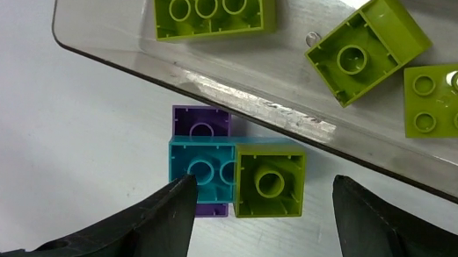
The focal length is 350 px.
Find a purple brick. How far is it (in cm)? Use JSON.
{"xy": [192, 120], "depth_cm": 18.4}
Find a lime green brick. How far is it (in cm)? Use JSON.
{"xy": [445, 96], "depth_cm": 14.5}
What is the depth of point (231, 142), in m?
0.17
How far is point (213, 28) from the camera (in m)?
0.18
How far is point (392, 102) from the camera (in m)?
0.17
